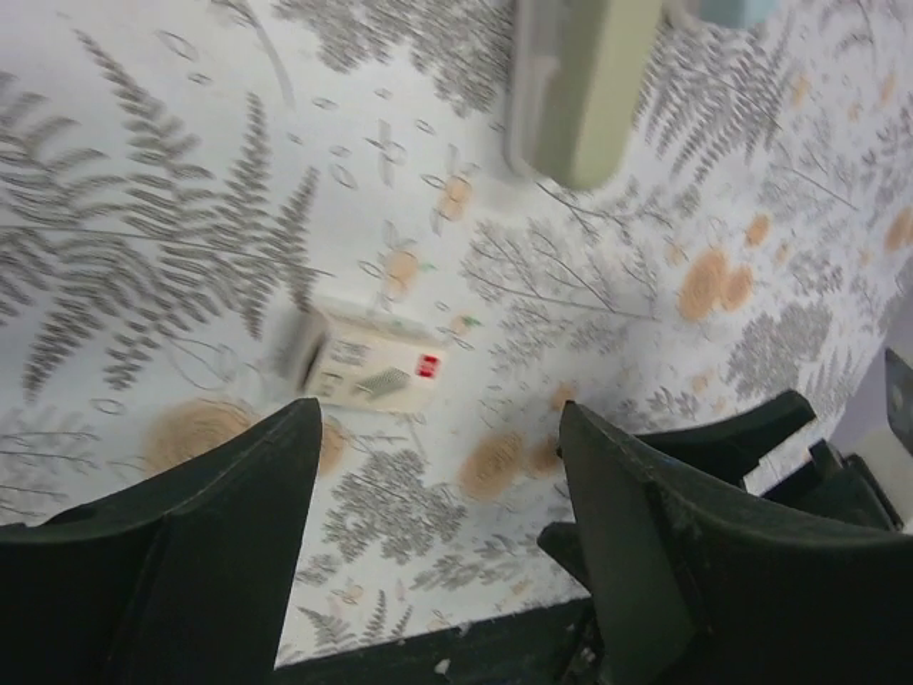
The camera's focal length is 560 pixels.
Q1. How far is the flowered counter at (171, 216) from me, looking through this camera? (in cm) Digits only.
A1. 16.5

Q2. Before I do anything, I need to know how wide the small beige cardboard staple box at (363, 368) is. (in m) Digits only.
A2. 0.053

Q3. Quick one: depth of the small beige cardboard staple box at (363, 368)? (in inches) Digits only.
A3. 7.9

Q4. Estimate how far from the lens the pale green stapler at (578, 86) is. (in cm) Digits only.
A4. 18.4

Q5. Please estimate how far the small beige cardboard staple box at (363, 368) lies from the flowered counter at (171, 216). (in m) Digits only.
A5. 0.078

